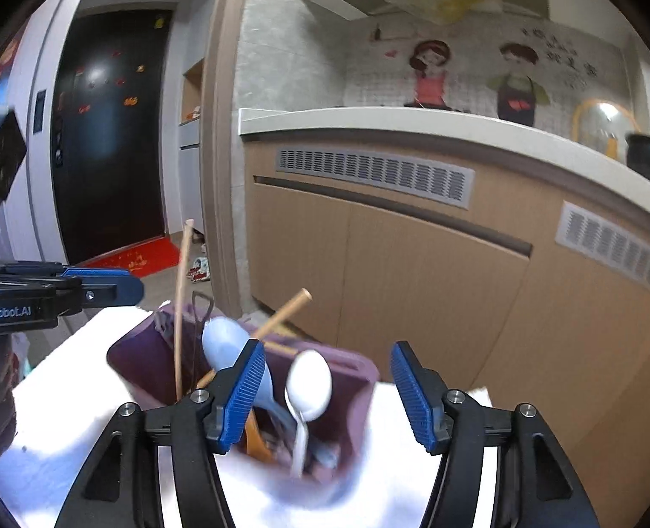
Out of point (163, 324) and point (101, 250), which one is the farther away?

point (101, 250)

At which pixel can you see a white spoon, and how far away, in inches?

(309, 387), 5.6 inches

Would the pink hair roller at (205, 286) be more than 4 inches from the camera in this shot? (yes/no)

There isn't a pink hair roller in this view.

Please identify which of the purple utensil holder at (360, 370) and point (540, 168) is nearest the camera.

the purple utensil holder at (360, 370)

